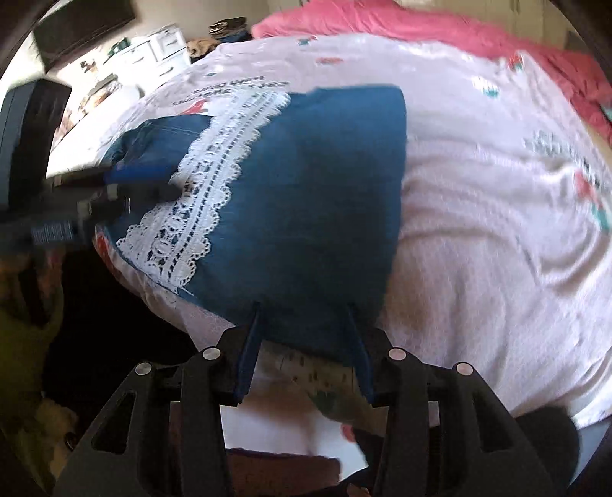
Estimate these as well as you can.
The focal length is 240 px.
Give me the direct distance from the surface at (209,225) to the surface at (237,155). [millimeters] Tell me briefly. Looks like 58 mm.
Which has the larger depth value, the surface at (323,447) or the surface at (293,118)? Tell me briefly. The surface at (323,447) is farther.
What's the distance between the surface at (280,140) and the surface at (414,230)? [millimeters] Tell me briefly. Approximately 109 mm.
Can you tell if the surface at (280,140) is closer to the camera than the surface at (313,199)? Nope.
